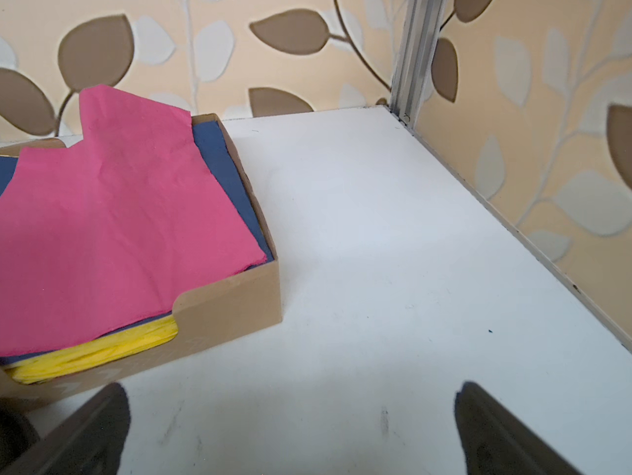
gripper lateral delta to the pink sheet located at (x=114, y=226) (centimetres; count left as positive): 10.9
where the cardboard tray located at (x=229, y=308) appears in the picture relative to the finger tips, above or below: above
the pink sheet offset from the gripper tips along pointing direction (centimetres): 11.7
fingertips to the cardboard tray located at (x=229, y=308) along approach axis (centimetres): 9.1
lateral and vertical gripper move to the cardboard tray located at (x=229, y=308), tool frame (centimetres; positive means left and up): [3.6, -4.7]
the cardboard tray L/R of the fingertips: left
